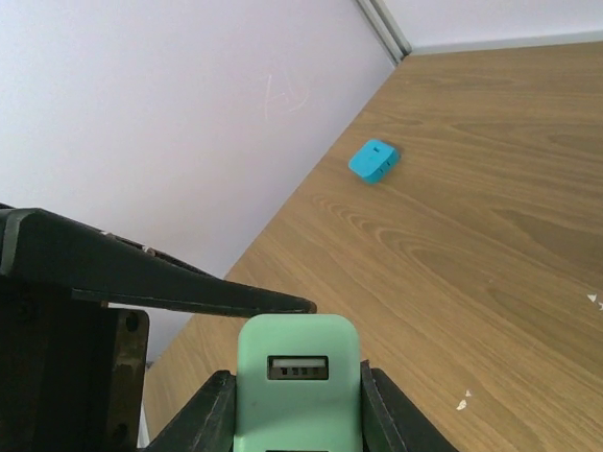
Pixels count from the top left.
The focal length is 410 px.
width of the blue block @ x=375, y=159 in scene (mm) ... 57
depth to the green block @ x=300, y=411 (mm) ... 79
the blue block @ x=375, y=159 depth (from camera) (mm) ... 541
